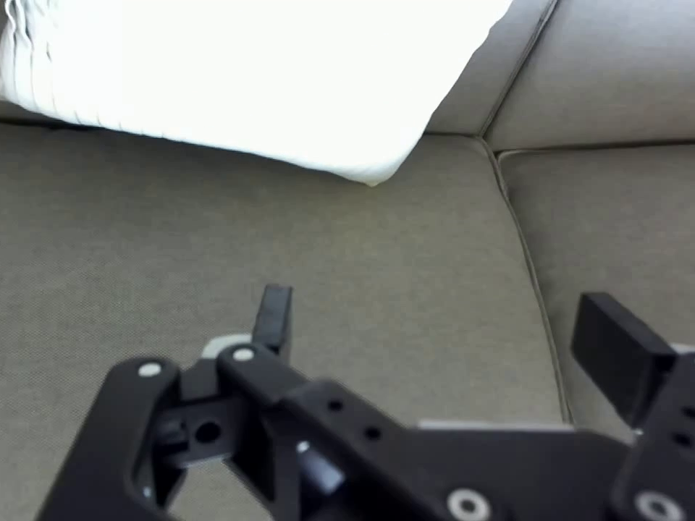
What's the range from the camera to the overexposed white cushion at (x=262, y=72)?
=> 13.1in
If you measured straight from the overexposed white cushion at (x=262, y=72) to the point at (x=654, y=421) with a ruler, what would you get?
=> 11.9in
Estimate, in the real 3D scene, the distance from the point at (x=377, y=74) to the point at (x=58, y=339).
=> 10.7in
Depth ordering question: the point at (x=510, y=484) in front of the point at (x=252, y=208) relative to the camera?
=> Yes
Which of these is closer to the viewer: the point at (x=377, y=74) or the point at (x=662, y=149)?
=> The point at (x=377, y=74)
